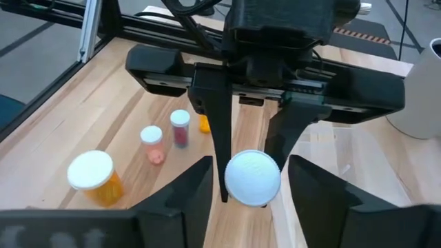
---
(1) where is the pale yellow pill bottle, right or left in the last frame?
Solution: left
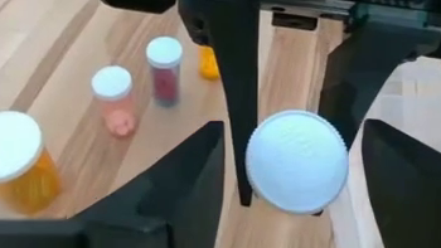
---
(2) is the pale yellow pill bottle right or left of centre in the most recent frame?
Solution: left
